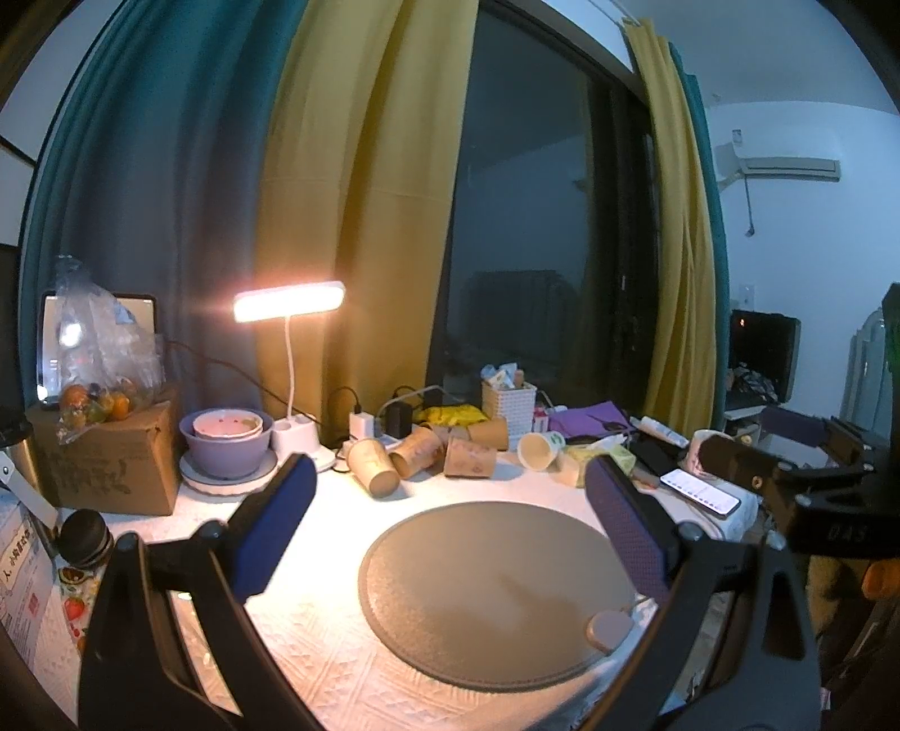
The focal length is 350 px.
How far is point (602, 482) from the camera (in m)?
0.098
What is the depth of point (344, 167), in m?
0.510
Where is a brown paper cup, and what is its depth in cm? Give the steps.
Position in the image: (420, 450)
Edge pixels: (403, 440), (429, 466)
Size in the image = sqrt((429 - 403)^2 + (466 - 440)^2) = 37 px
Actual size: about 6.3 cm
Depth = focal length * actual size / size in the image = 350 * 6.3 / 37 = 59.6 cm
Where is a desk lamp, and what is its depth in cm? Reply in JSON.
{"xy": [295, 432], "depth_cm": 54.3}
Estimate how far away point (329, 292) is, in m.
0.437
